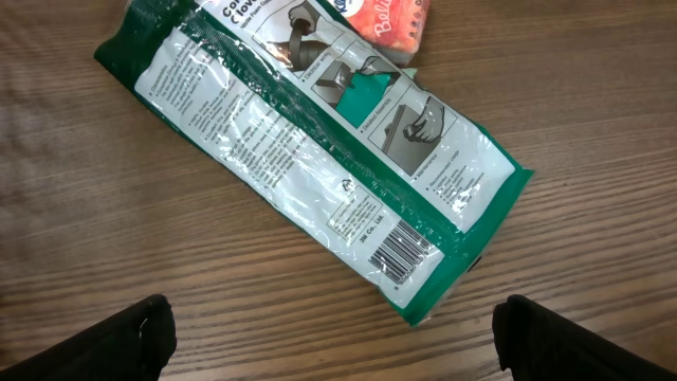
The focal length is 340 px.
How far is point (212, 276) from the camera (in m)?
0.245
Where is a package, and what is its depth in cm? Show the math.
Position in the image: (391, 178)
Edge pixels: (256, 189), (372, 48)
Apparent size = √((372 - 256)² + (189 - 48)²) = 183 px
Physical size ≈ 12.0 cm
Depth = focal length × physical size / apparent size = 340 × 12.0 / 183 = 22.3 cm
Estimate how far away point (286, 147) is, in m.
0.219
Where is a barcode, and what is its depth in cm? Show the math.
Position in the image: (403, 250)
Edge pixels: (384, 273), (417, 233)
Apparent size = √((417 - 384)² + (273 - 233)²) = 52 px
Physical size ≈ 3.5 cm
Depth = focal length × physical size / apparent size = 340 × 3.5 / 52 = 22.9 cm
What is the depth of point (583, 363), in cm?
6.6
